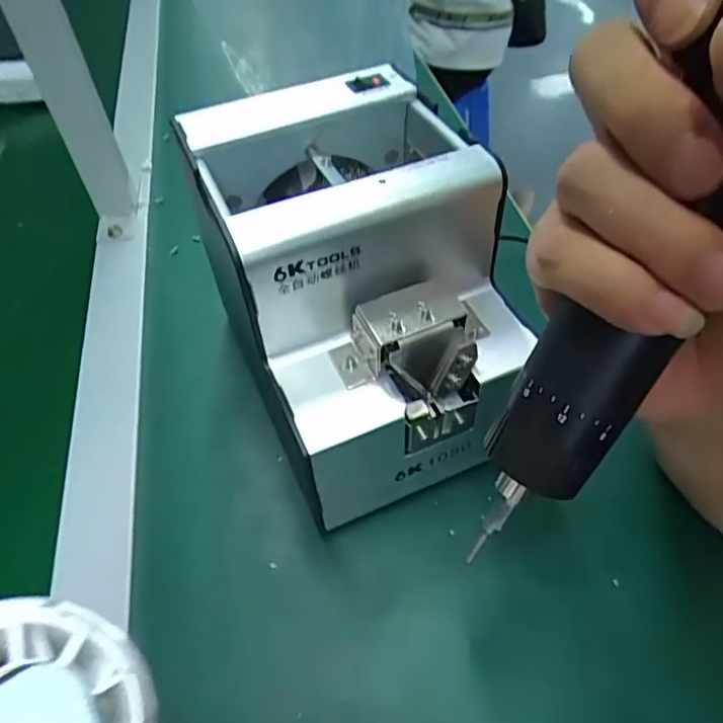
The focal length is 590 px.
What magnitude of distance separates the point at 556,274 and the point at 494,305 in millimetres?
137

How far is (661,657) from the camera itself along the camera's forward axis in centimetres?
27.0

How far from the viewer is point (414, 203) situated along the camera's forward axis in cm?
25.2

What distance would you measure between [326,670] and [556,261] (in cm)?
22.5

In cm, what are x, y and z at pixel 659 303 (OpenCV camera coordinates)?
(7.4, -1.4, 14.8)

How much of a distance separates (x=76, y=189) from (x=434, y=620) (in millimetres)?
401

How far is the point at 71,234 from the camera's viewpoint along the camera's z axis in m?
0.476

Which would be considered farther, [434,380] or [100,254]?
[100,254]

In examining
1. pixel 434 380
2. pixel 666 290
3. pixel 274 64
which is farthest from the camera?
pixel 274 64

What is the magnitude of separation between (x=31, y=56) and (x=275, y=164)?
0.212 metres

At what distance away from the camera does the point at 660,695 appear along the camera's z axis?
0.263m

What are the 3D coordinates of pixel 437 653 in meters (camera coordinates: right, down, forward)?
(0.037, 0.140, 0.284)

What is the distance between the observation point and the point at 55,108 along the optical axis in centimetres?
41.1

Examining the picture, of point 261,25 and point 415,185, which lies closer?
point 415,185

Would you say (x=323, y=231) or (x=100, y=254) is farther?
(x=100, y=254)

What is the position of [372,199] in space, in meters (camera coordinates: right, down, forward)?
(0.004, -0.067, 0.248)

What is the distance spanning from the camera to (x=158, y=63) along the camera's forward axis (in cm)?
65.5

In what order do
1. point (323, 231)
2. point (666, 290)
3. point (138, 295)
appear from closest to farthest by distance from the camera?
point (666, 290), point (323, 231), point (138, 295)

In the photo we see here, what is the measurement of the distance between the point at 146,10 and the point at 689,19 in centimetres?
77.7

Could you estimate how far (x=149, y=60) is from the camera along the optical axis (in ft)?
2.150

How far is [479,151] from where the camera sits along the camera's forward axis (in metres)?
0.264

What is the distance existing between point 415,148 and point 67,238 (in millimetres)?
311

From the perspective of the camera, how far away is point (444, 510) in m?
0.313
